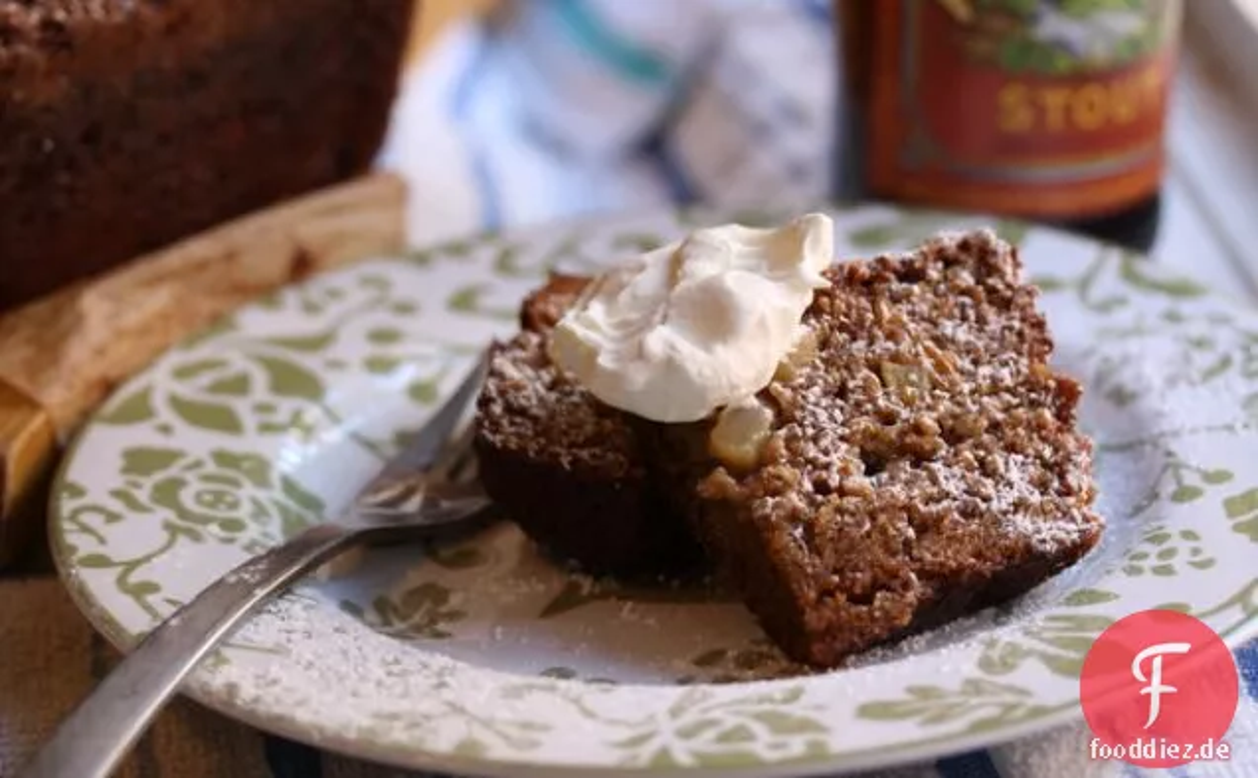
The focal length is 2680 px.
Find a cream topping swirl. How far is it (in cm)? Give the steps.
Location: (695, 319)
Opposite edges: (576, 377), (833, 252)
Span in the image = sqrt((833 - 576)^2 + (377 - 252)^2) = 286 px
Physical span: about 4.7 cm
Depth = focal length * physical span / span in the image = 2680 * 4.7 / 286 = 44.0 cm
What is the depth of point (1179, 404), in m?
0.49
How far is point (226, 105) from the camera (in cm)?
56.0
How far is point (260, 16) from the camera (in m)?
0.55
